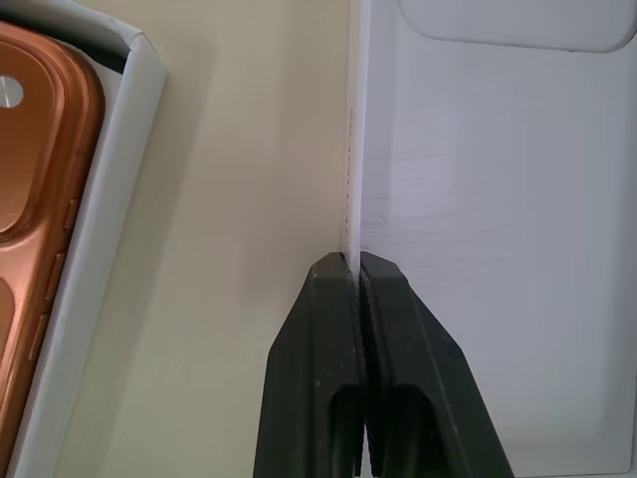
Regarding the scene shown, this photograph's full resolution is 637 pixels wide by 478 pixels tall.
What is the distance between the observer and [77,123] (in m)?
0.079

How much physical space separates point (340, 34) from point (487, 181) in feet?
0.184

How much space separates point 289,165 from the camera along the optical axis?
0.105 meters

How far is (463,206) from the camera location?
0.351 feet

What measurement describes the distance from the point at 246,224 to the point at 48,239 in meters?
0.045

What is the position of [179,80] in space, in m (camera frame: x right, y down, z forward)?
(-0.035, -0.041, 0.101)

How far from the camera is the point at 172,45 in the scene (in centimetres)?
10.0

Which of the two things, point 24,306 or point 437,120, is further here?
point 437,120

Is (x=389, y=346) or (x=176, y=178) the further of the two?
(x=176, y=178)

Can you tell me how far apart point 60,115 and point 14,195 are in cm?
1.8

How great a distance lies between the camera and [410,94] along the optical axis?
10.3 cm

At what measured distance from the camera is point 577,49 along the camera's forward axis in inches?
4.27

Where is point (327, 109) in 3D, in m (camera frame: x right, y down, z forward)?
(0.004, -0.035, 0.105)

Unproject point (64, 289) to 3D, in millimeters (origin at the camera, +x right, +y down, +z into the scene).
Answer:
(-53, 11, 83)

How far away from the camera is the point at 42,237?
0.079 m

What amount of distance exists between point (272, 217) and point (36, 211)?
52 mm

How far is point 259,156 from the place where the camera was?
10.5 cm

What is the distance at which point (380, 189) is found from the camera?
0.345ft

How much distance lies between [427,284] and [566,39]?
78mm

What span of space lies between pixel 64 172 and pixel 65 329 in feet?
0.110

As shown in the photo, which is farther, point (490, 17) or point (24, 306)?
point (490, 17)
